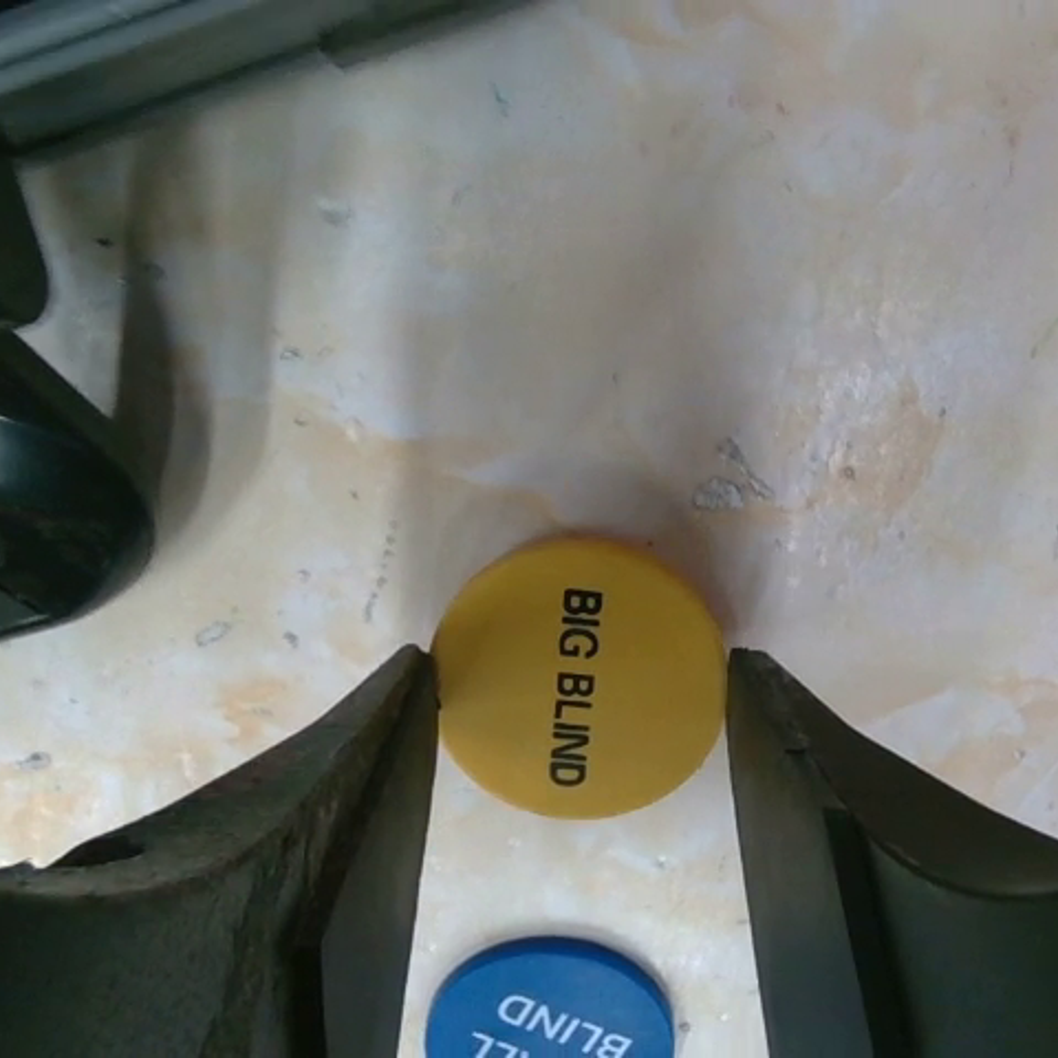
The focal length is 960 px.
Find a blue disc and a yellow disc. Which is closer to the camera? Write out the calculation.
Blue disc: pixel (549, 997), depth ≈ 18.0 cm
Yellow disc: pixel (580, 677), depth ≈ 14.4 cm
Compare the depths: 14.4 < 18.0
Closer to the camera: yellow disc
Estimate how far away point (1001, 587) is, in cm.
15.6
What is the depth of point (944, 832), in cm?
7.7
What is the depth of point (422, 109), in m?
0.130
